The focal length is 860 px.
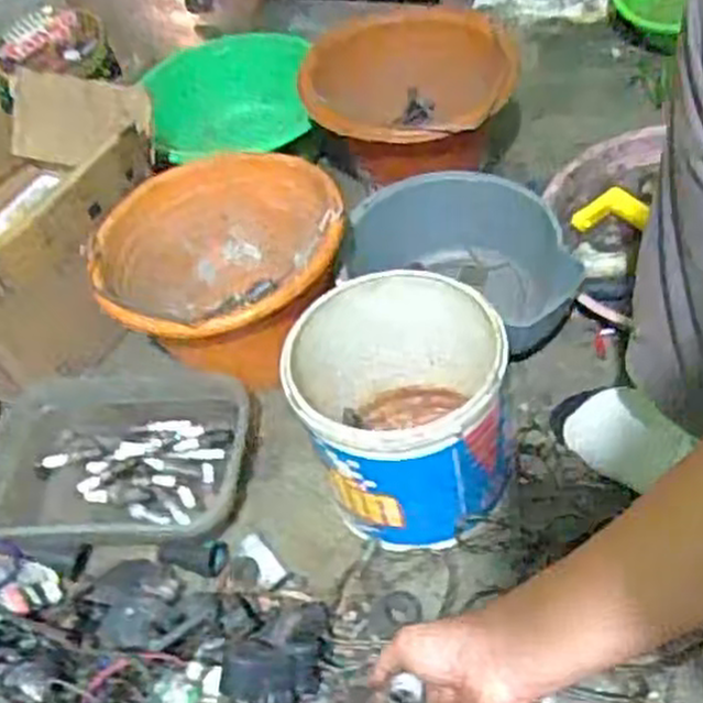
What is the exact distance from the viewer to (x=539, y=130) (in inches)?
44.04

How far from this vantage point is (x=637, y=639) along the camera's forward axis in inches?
18.26

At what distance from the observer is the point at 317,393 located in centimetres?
83.1

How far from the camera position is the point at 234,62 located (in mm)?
1192

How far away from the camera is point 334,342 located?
79.1 centimetres

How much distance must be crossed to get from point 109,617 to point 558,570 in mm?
420

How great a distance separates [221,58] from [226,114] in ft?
0.236

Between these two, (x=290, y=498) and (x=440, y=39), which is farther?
(x=440, y=39)

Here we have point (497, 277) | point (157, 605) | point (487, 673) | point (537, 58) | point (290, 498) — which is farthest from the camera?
point (537, 58)

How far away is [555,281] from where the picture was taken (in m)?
0.987

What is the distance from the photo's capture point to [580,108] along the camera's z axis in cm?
113.8

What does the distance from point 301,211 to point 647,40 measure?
61.2 centimetres

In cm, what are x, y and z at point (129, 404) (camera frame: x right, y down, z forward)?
(-22.1, 5.4, 90.9)

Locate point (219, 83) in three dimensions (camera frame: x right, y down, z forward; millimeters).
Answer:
(-169, -355, 1179)

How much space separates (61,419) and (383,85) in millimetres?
552

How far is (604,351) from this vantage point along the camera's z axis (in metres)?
0.891

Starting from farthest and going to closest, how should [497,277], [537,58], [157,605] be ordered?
[537,58] → [497,277] → [157,605]

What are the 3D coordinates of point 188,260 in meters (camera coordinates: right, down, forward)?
(-0.172, -0.099, 0.967)

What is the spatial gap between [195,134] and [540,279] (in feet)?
1.649

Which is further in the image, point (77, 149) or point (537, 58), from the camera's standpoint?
point (537, 58)

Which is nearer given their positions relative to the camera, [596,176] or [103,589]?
[103,589]

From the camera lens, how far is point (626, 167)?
1.014 meters

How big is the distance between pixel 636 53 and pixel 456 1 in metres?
0.324
